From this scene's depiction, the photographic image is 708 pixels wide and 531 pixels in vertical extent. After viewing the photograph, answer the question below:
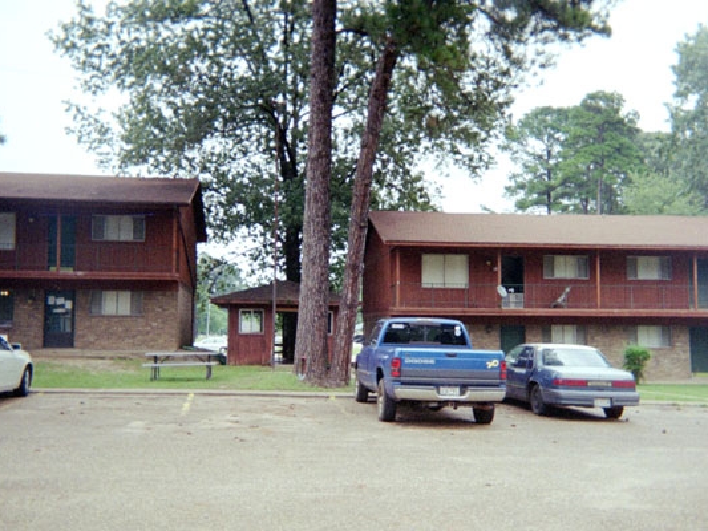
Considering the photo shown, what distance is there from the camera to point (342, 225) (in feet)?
108

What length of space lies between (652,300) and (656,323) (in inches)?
42.0

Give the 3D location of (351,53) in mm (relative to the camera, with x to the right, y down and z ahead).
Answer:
(-111, -9055, 31113)

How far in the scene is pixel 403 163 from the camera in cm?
3482

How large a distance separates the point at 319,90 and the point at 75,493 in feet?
47.1

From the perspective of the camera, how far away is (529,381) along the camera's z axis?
15231 millimetres

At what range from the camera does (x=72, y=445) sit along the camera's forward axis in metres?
9.62

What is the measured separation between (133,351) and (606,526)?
2416cm

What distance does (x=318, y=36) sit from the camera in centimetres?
1929

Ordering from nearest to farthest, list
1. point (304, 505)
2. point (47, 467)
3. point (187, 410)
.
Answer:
point (304, 505), point (47, 467), point (187, 410)

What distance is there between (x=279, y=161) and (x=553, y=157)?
2757 cm

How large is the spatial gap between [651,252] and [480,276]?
745 cm

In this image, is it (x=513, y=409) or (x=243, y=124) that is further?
(x=243, y=124)

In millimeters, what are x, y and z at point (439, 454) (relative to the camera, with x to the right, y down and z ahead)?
(1105, 2458, 9441)

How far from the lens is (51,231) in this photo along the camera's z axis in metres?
28.5

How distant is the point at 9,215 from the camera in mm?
28160

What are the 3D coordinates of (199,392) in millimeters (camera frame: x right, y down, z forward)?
(-3534, 2911, 16746)

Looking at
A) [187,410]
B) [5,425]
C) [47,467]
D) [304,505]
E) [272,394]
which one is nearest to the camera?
[304,505]

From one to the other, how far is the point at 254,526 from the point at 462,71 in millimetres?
15763

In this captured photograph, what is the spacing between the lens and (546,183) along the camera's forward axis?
53.6 metres

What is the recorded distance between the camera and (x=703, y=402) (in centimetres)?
1798

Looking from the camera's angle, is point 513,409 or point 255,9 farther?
point 255,9

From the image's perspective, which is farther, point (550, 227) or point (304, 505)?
point (550, 227)
